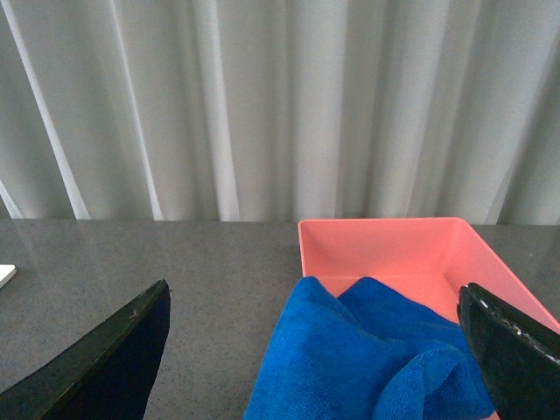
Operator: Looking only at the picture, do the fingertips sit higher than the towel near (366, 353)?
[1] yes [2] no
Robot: 1
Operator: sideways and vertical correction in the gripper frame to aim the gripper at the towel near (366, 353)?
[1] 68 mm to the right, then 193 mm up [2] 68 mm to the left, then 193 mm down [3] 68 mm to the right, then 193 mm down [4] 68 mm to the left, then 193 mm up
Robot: 3
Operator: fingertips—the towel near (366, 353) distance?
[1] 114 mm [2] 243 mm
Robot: 2
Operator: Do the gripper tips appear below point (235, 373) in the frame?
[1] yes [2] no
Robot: 2
